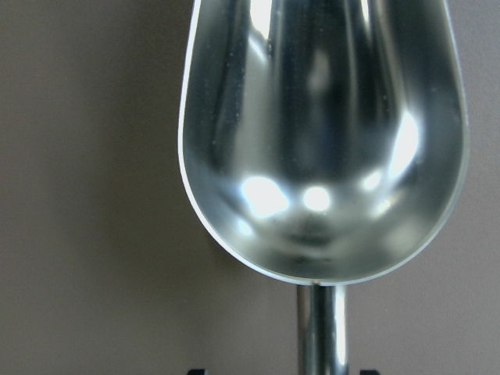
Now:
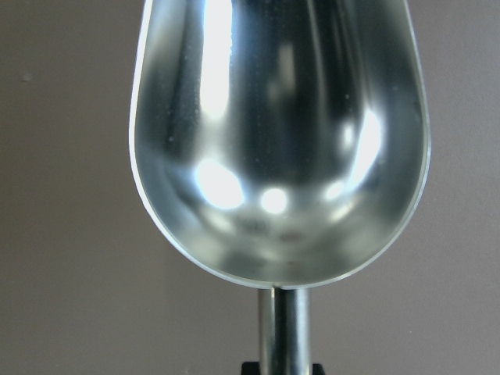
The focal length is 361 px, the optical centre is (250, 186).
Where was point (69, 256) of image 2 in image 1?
out of view
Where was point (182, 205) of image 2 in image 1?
moved
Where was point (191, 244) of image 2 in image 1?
moved
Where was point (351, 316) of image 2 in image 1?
out of view
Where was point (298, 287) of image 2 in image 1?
moved
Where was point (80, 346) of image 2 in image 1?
out of view
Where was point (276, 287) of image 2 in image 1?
moved
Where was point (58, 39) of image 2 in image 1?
out of view
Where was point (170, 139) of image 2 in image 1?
moved
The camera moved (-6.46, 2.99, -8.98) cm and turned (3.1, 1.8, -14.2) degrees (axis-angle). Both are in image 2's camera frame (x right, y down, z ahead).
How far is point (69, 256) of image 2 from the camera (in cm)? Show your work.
Match in image 1: out of view, so can't triangulate
Depth by eye ≈ 26.3 cm
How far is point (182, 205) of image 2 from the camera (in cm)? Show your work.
Match in image 1: it moved, so can't triangulate
Depth by eye ≈ 15.1 cm
